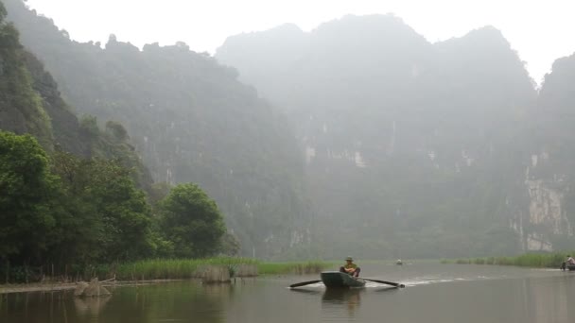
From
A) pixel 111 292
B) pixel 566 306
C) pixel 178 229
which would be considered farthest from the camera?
pixel 178 229

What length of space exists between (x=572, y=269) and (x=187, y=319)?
44280 mm

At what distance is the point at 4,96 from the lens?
5788cm

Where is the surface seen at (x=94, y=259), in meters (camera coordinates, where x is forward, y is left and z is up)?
(39.78, 13.04, -6.60)

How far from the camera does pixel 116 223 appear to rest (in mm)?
42500

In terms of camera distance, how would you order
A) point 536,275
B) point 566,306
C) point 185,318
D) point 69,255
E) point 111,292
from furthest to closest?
point 536,275 > point 69,255 > point 111,292 > point 566,306 > point 185,318

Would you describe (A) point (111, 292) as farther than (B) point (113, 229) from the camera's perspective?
No

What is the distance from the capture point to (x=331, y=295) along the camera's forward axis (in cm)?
2689

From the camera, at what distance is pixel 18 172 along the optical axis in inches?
1232

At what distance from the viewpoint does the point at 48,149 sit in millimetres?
56781

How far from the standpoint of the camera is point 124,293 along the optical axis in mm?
28016

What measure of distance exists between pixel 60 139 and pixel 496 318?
2586 inches

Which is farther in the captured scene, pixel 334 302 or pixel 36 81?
pixel 36 81

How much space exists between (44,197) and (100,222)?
551 centimetres

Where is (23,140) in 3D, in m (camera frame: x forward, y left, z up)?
(31.95, 14.32, 1.15)

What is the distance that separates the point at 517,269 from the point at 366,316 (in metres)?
45.9

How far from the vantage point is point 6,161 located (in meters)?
31.1

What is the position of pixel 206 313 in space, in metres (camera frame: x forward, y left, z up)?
(18.80, 2.58, -4.84)

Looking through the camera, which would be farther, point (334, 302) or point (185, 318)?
point (334, 302)

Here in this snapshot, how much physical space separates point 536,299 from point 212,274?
64.7 ft

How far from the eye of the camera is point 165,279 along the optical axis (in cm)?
4016

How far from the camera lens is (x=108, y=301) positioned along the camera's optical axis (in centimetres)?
2334

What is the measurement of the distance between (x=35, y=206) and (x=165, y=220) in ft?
89.3
